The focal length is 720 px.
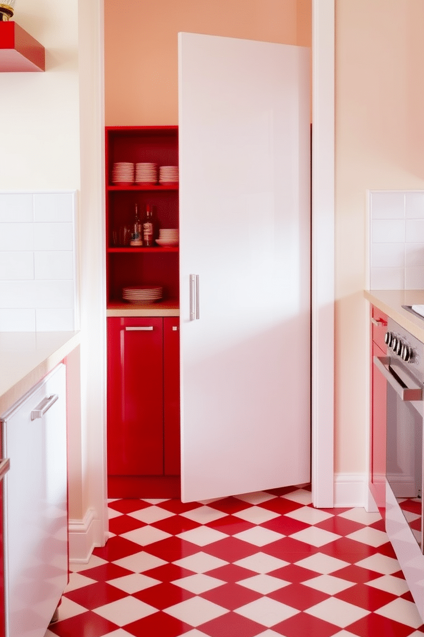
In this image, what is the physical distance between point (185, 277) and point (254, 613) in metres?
1.39

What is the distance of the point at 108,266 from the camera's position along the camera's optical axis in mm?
3976

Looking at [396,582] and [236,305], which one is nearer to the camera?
[396,582]

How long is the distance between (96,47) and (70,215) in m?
0.77

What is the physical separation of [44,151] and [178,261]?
5.20 ft

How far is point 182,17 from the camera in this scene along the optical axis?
410 cm

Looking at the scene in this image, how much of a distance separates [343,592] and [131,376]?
4.66 ft

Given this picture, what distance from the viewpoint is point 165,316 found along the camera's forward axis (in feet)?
11.4

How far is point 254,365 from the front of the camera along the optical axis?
330 cm

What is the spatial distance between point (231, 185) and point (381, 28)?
0.92 meters

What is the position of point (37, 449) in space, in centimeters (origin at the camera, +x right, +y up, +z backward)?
(-47, -35, -196)

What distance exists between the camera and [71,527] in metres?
2.77

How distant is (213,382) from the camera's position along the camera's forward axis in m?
3.26

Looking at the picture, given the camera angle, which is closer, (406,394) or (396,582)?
(406,394)

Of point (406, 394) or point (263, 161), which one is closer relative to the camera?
point (406, 394)

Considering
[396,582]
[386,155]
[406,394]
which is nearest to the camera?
[406,394]

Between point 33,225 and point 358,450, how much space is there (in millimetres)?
1715

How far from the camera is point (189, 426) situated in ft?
10.7

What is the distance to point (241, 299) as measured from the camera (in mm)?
3253

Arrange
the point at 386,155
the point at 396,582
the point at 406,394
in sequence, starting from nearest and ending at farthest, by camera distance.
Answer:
the point at 406,394
the point at 396,582
the point at 386,155

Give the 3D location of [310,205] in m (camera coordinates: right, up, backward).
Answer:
(0.45, 0.51, -3.29)

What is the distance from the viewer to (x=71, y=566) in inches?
109

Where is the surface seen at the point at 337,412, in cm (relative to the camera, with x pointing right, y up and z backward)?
(56, -42, -324)
